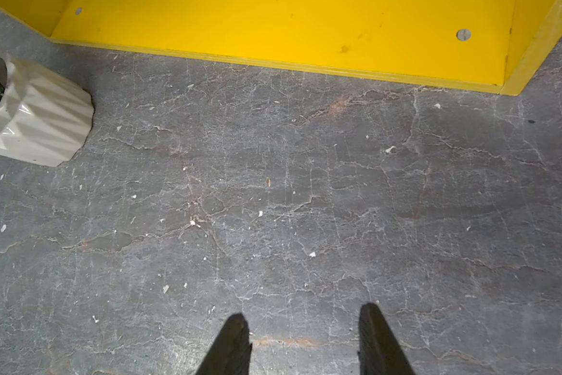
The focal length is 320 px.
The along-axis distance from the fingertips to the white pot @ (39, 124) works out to 21.9 cm.
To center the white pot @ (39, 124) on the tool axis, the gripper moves 24.4 cm to the left and 2.4 cm down.
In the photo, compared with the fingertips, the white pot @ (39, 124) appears higher.
